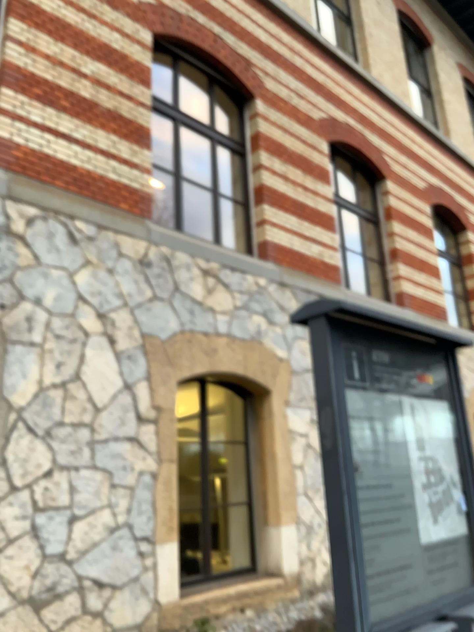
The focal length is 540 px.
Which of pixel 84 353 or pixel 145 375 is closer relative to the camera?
pixel 84 353

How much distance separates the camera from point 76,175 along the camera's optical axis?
4.86 meters

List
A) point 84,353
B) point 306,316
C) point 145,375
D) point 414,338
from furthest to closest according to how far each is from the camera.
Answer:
point 145,375, point 84,353, point 414,338, point 306,316

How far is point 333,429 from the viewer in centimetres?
193

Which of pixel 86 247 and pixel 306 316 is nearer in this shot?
pixel 306 316

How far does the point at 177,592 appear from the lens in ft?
14.6

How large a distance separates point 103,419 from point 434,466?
2793 mm

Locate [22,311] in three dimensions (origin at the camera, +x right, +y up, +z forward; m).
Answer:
(-1.62, -0.01, 4.06)

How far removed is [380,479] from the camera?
6.68 ft

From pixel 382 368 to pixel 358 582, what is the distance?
845 mm

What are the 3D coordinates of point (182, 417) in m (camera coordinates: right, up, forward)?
(-0.49, -0.99, 4.90)

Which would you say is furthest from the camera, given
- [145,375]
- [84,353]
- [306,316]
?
[145,375]

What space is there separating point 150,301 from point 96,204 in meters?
0.99

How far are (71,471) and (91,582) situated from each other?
0.82 m

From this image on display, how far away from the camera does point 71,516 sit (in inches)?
156

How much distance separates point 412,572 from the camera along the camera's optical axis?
6.66 ft

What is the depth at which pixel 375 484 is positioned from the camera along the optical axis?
200 centimetres

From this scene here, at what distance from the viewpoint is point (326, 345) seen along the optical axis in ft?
6.51

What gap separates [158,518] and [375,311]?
308cm

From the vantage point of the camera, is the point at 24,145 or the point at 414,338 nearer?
the point at 414,338

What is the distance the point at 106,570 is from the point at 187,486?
1.03 m

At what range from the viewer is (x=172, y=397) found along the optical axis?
4855mm

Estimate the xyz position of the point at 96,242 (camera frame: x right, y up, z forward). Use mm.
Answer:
(-1225, 591, 4699)
